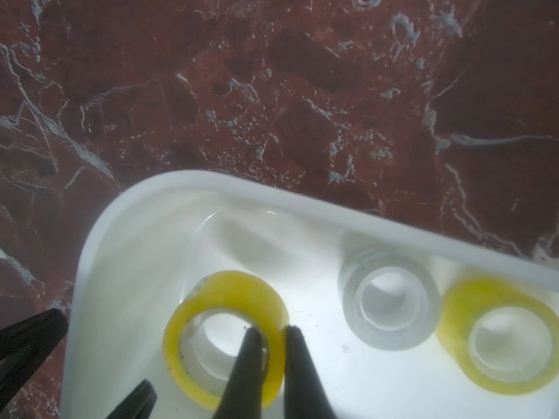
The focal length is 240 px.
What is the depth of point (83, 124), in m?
0.16
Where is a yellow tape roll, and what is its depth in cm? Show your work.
Pixel: (473, 298)
Edge pixels: (475, 383), (523, 293)
Size in the image = √((523 − 475)² + (383 − 293)²) = 102 px
Physical size ≈ 4.8 cm
Distance from the camera = focal length × physical size ÷ size in the image = 240 × 4.8 ÷ 102 = 11.3 cm
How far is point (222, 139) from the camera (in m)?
0.14
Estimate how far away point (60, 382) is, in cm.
18.4
